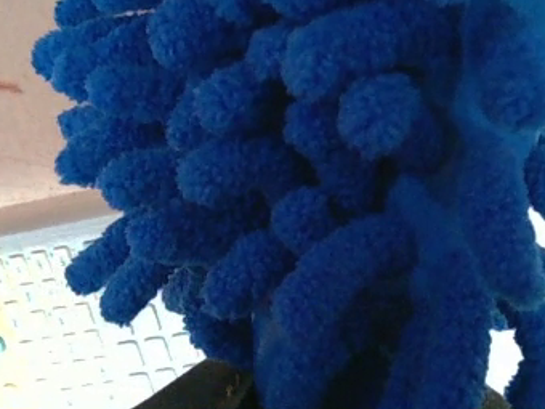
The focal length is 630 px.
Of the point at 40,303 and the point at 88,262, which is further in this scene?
the point at 40,303

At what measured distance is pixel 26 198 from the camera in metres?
0.24

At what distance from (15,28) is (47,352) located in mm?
115

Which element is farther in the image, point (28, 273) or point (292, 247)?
point (28, 273)

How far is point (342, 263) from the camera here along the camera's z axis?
2.96 inches

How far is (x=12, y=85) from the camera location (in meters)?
0.23

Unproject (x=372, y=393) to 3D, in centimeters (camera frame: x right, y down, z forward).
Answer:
(1.4, 2.7, 8.6)

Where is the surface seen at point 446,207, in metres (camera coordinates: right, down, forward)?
(0.021, 0.000, 0.073)

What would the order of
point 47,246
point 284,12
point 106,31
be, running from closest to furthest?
point 284,12 < point 106,31 < point 47,246

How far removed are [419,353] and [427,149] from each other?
0.03 metres

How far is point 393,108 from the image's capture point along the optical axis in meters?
0.07

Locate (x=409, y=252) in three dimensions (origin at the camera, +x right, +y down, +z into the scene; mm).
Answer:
(17, 6, 75)

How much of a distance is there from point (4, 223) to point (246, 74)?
19.1cm

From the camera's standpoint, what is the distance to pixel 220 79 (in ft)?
0.26

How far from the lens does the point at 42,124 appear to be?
232 mm

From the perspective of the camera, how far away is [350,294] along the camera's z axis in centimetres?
7.6

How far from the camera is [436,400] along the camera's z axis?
73 mm

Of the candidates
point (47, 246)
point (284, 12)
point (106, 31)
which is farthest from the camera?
point (47, 246)

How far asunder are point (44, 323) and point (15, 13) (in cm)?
10.8

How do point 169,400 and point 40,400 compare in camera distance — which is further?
point 40,400

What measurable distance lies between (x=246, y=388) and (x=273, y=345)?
1.0cm

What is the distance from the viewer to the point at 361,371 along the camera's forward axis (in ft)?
0.28

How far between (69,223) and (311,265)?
6.69 inches
